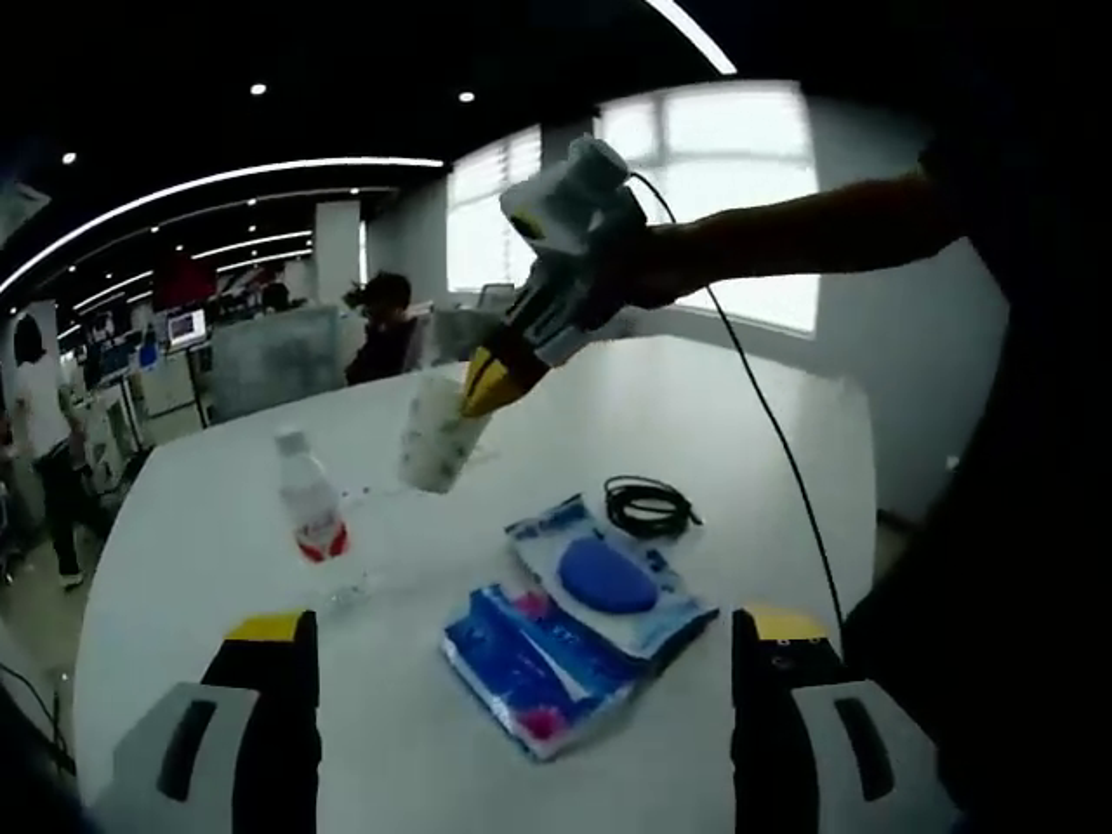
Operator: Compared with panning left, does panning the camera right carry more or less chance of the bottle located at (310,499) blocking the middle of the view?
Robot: Less.
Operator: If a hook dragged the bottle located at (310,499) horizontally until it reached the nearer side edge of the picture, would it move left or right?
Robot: Left.
